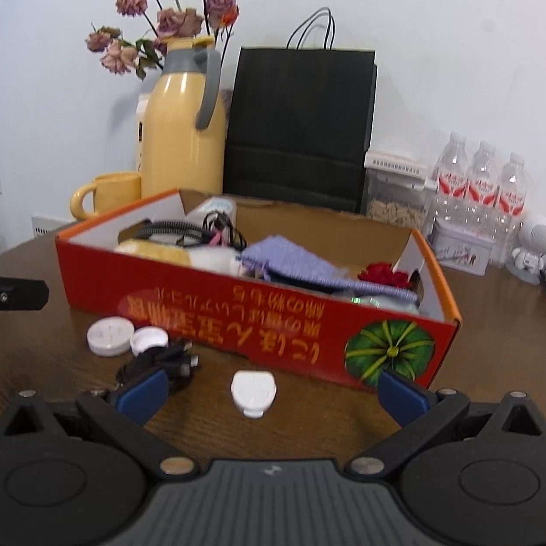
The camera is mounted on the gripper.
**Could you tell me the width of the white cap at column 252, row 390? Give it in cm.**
2.7 centimetres

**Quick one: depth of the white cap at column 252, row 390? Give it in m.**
0.197 metres

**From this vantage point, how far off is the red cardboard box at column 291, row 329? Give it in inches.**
8.2 inches

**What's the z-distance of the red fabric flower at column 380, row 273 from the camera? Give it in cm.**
30.9 centimetres

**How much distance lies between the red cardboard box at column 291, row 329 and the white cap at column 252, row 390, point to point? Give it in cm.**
4.6 centimetres

